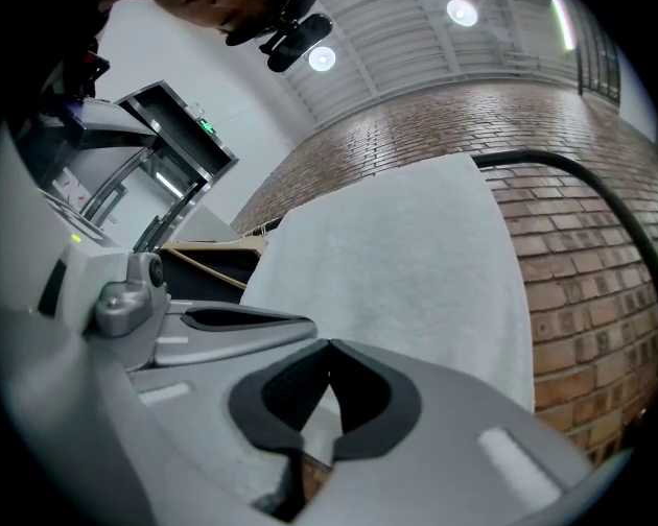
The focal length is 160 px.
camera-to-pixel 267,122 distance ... 232 cm.
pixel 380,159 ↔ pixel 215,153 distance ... 232 cm.
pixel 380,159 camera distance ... 76 cm.
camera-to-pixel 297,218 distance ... 31 cm.
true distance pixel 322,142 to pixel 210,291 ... 229 cm.
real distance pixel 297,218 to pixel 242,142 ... 283 cm.
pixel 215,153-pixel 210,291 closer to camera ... Pixel 210,291.
